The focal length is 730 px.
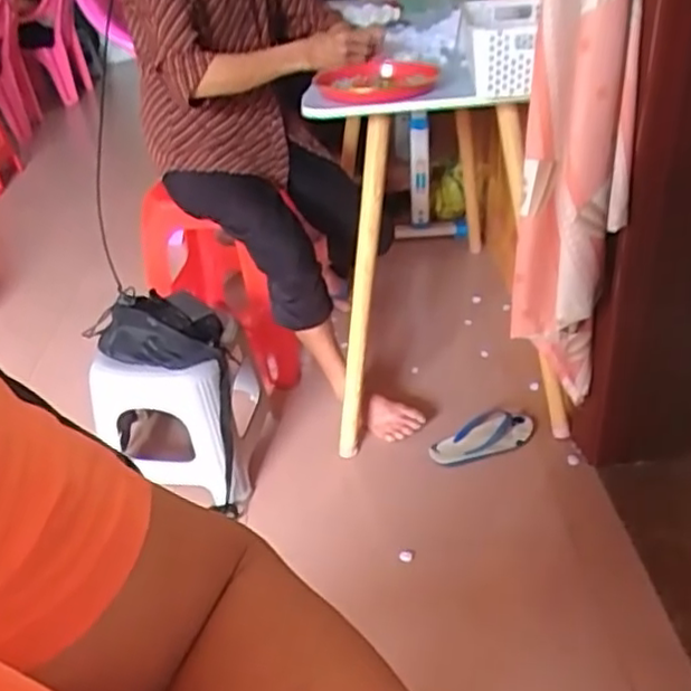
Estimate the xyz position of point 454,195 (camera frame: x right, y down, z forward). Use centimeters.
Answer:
(38.6, -53.2, 257.3)

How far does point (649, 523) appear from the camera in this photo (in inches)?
53.97

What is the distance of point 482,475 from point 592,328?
0.39m

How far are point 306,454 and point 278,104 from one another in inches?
28.94

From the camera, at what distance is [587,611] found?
122.2cm

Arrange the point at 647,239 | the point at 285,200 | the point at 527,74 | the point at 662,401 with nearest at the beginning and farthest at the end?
the point at 527,74 < the point at 647,239 < the point at 662,401 < the point at 285,200

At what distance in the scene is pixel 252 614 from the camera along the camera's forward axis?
28.5cm

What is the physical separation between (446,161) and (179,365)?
1591 millimetres

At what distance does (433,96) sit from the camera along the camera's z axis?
121.3 centimetres

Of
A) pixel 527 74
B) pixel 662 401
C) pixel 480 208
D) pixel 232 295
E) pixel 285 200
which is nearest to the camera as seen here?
pixel 527 74

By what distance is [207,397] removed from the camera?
1.33 m

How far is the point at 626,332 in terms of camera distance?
1.34 metres

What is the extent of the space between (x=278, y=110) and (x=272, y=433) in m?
0.69

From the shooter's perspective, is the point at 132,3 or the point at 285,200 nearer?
the point at 132,3

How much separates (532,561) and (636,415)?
374mm

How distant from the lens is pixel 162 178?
1.53 metres

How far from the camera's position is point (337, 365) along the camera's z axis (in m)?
1.58

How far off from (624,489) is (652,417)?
0.15 metres

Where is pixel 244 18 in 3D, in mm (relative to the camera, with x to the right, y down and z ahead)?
(-198, -640, 1423)

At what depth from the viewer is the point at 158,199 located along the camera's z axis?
62.32 inches

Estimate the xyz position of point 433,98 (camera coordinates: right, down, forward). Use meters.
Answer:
(0.146, -0.411, 1.211)

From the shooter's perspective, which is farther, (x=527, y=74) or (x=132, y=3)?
(x=132, y=3)

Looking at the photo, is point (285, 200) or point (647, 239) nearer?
point (647, 239)
